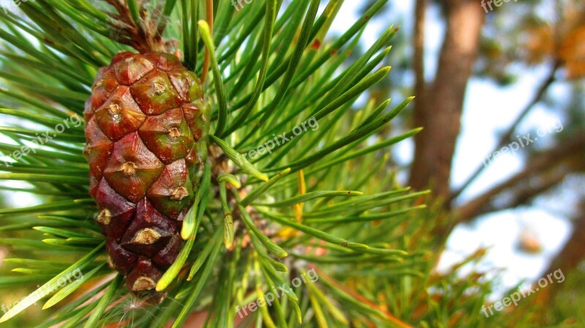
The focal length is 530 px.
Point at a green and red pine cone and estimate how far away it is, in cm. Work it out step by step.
Pixel: (145, 159)
Edges: (138, 291), (149, 54)
Size in the image = √((149 - 138)² + (291 - 54)²) = 237 px
Actual size ≈ 4.8 cm
Distance from the camera = focal length · actual size / size in the image = 530 · 4.8 / 237 = 10.7 cm
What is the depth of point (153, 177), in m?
0.107
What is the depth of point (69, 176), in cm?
11.9
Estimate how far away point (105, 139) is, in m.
0.108
